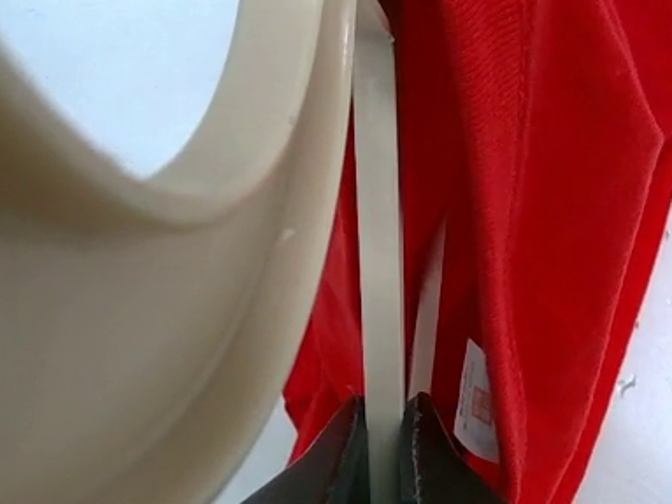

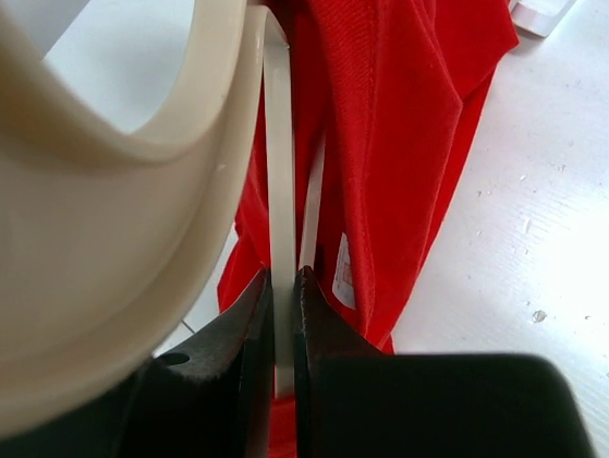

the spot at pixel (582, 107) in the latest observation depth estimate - 303 mm
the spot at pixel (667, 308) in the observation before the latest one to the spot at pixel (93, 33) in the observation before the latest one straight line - 424 mm
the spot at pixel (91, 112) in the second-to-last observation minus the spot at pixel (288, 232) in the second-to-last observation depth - 389 mm
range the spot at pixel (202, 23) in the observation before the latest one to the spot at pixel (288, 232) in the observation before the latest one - 419 mm
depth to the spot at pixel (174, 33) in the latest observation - 481 mm
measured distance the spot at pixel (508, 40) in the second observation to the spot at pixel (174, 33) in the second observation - 352 mm
